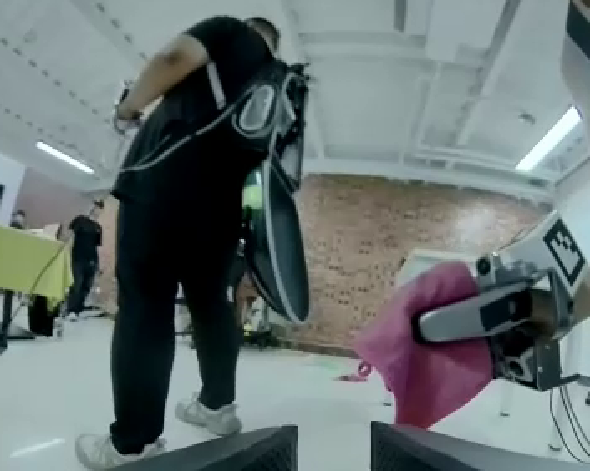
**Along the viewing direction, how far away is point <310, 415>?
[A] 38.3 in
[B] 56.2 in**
[A] 38.3 in

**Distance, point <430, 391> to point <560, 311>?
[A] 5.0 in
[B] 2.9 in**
[A] 5.0 in

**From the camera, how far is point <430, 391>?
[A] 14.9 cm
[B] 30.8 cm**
[A] 14.9 cm

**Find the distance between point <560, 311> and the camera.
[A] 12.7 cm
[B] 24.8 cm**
[A] 12.7 cm

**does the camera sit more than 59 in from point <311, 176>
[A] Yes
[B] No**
[A] Yes

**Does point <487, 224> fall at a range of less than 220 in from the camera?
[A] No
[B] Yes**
[B] Yes

